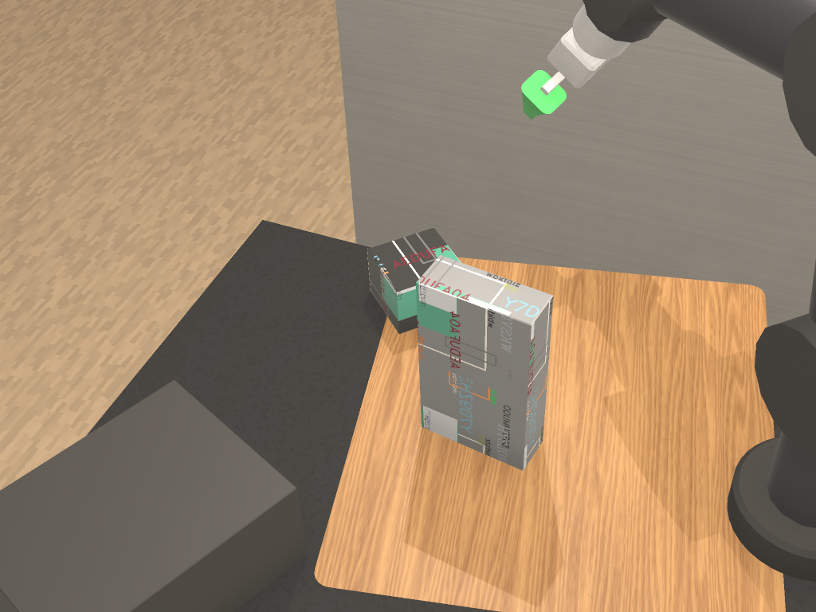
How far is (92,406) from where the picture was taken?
219.3 cm

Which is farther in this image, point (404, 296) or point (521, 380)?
point (404, 296)

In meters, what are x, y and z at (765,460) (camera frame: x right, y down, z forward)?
(0.278, 0.121, 0.879)

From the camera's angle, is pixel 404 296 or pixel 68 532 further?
pixel 404 296

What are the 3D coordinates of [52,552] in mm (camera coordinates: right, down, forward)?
(-246, 171, 781)

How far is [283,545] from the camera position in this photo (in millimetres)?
840

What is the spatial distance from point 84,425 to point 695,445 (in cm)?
149.7

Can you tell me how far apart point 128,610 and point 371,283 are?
425 mm

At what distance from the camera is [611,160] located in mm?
1223

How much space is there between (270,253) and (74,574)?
447mm

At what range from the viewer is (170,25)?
327.2cm

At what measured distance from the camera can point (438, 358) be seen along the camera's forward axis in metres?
0.890

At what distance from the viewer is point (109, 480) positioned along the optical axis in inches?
32.51

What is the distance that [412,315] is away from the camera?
1.035 metres

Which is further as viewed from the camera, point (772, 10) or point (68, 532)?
point (68, 532)

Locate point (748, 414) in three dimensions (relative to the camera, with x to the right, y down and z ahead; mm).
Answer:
(289, 92, 959)

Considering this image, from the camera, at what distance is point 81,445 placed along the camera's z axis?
0.852 meters

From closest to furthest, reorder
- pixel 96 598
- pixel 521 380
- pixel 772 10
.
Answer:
pixel 772 10
pixel 96 598
pixel 521 380

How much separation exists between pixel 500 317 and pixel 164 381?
347mm

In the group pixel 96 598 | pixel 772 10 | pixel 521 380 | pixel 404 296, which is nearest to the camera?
pixel 772 10

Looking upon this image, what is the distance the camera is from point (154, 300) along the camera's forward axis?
2.411 metres

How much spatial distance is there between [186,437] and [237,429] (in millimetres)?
116

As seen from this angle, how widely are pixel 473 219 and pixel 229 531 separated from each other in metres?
0.660
